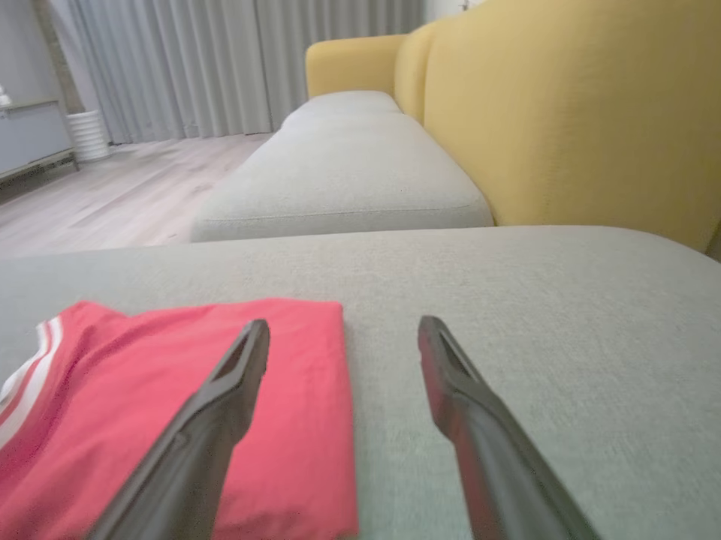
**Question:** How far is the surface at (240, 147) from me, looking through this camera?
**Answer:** About 3.10 meters from the camera.

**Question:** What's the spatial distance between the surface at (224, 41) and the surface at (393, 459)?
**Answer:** The distance is about 4.01 meters.

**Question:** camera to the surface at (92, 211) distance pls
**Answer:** Approximately 1.85 meters.

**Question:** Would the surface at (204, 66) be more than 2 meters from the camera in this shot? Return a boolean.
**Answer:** True

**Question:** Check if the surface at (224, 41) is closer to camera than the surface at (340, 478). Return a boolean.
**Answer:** False

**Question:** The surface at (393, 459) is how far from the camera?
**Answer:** 0.19 meters or so.

